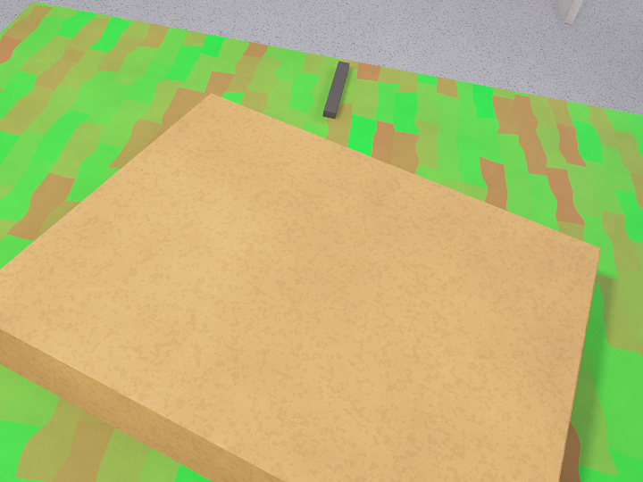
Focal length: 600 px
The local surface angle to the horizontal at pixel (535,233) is 0°.
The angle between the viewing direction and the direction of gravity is 44°.
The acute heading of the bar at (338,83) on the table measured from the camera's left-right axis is 80°.
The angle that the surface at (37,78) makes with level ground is 0°.
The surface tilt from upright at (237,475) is 0°.
